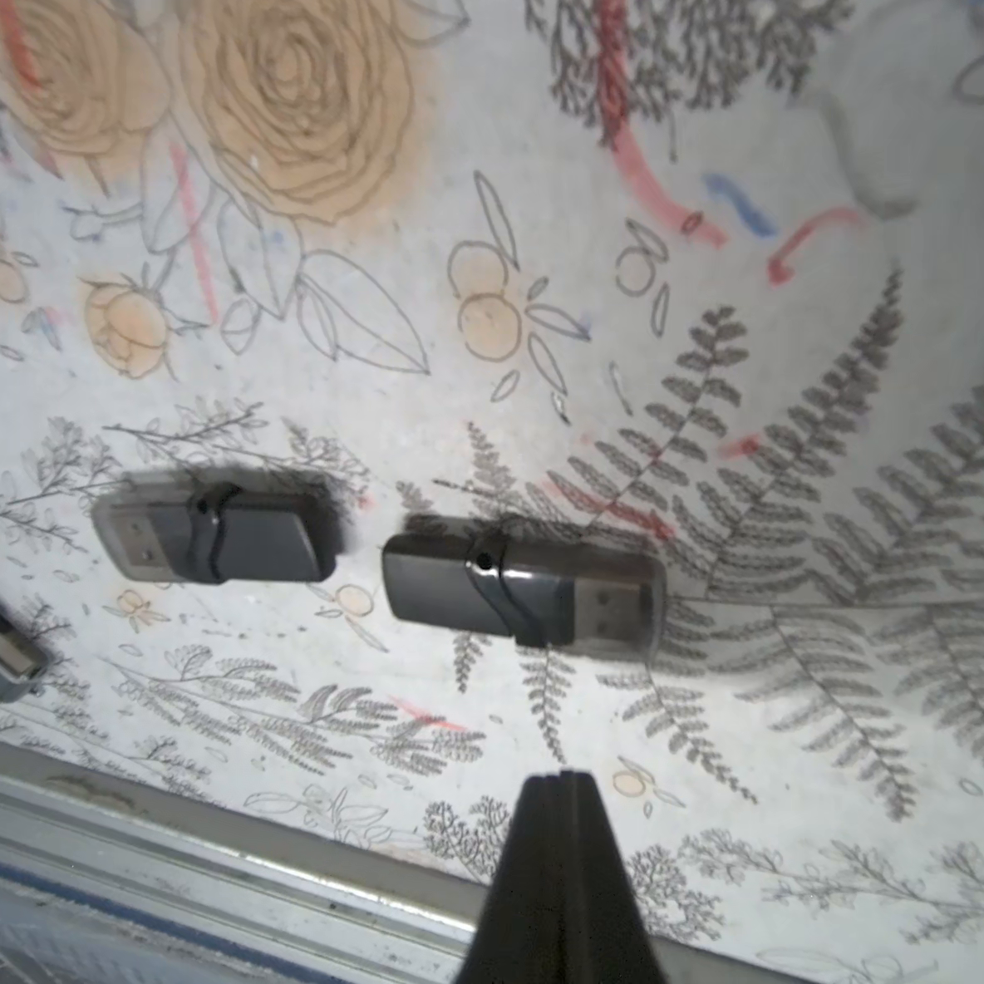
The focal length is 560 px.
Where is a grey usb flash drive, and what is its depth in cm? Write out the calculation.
Location: (573, 597)
Opposite edges: (383, 568), (663, 612)
Apparent size = sqrt((663 - 383)^2 + (612 - 568)^2) = 283 px
Physical size: about 5.4 cm
Distance = focal length * physical size / apparent size = 560 * 5.4 / 283 = 10.7 cm
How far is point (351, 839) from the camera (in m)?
0.17
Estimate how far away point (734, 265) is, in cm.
8.0
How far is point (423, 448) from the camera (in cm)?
10.4
